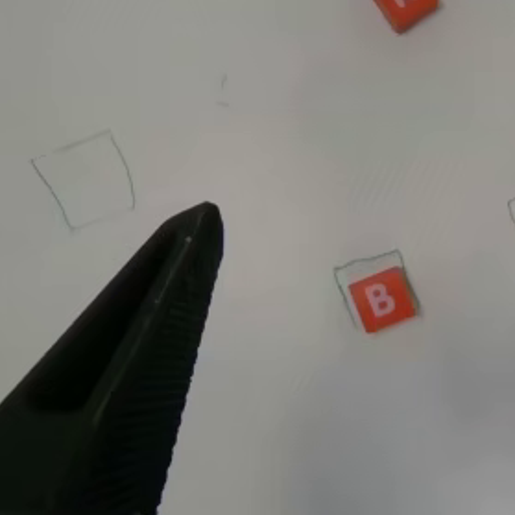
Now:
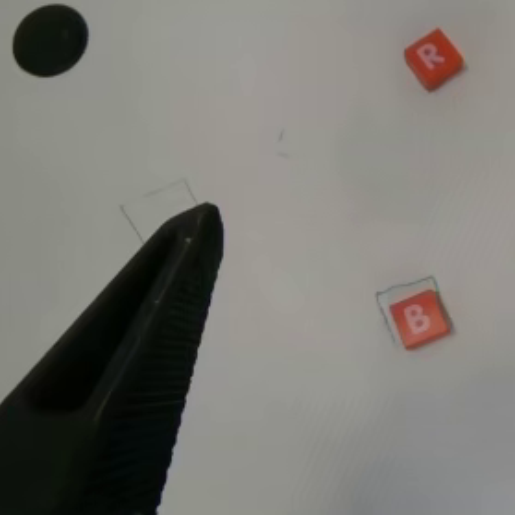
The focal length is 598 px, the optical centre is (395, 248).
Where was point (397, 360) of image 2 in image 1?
[356, 345]
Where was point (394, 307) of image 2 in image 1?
[354, 286]
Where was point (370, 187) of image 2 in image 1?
[328, 146]
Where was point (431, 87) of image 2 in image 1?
[400, 28]
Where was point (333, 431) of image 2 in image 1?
[285, 421]
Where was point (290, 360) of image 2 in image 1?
[236, 344]
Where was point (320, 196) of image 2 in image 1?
[269, 155]
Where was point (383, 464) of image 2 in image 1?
[340, 457]
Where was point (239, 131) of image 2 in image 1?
[172, 74]
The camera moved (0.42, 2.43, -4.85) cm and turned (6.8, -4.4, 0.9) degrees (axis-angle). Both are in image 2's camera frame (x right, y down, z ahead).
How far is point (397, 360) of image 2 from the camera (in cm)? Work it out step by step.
Same point in image 1: (356, 345)
Lens distortion: small
With the camera's turn undone = (356, 345) rotated by (-6.8, 4.4, -0.9) degrees = (404, 420)
Disparity in y = 420 - 360 = 60 px
Pixels from centre = 420 - 248 = 172 px
Depth = (focal length * move down - pixels from centre * move ahead) / disparity = (598 * 2.43 - 172 * (-4.85)) / 60 = (1453.14 - (-834.2)) / 60 = 2287.34 / 60 = 38.1 cm
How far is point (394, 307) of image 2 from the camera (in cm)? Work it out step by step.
Same point in image 1: (354, 286)
Lens distortion: small
With the camera's turn undone = (354, 286) rotated by (-6.8, 4.4, -0.9) degrees = (401, 358)
Disparity in y = 358 - 307 = 51 px
Pixels from centre = 358 - 248 = 110 px
Depth = (focal length * move down - pixels from centre * move ahead) / disparity = (598 * 2.43 - 110 * (-4.85)) / 51 = (1453.14 - (-533.5)) / 51 = 1986.64 / 51 = 39.0 cm
